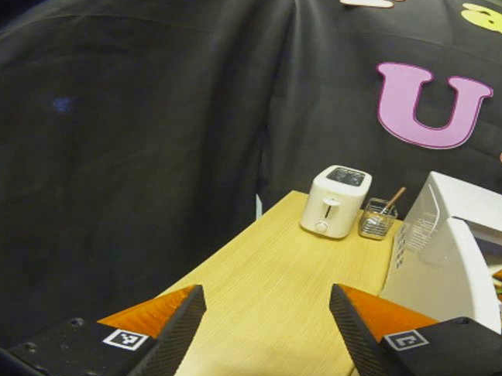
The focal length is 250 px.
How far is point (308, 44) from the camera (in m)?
0.648
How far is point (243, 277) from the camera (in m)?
0.450
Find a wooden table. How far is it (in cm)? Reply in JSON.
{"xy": [270, 278], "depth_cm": 45.6}
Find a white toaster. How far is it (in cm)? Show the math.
Location: (335, 199)
Edge pixels: (309, 192), (359, 210)
Size in pixels = √((359 − 309)² + (210 − 192)²) = 53 px
Real size ≈ 12.4 cm
Depth = focal length × real size / size in pixels = 250 × 12.4 / 53 = 58.5 cm
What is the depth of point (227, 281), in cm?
43.3
